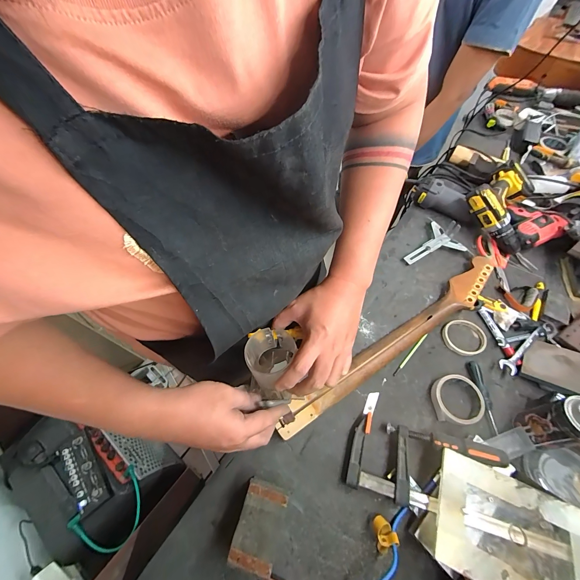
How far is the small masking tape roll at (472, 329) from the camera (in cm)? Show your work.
Edge pixels: (441, 337), (486, 337)
True span ≈ 10.0 cm
Apparent span = 486 − 441 = 45 px
Focal length ≈ 270 px
Depth = focal length × true span ÷ apparent span = 270 × 10.0 ÷ 45 = 60.0 cm
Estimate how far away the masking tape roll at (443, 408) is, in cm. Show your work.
Edge pixels: (430, 399), (484, 399)
True span ≈ 10.6 cm
Apparent span = 484 − 430 = 54 px
Depth = focal length × true span ÷ apparent span = 270 × 10.6 ÷ 54 = 53.0 cm
